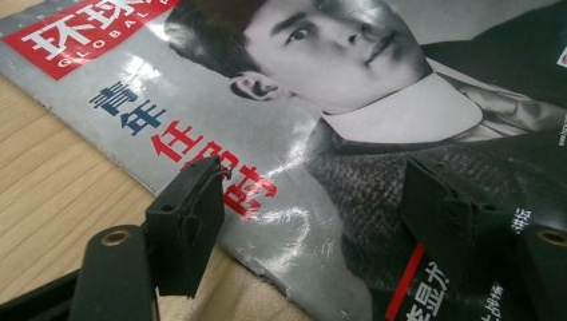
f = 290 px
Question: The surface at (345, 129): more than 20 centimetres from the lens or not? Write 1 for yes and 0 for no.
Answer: 0

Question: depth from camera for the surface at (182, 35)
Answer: 15.7 centimetres

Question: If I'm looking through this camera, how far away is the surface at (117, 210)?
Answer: 11.0 centimetres

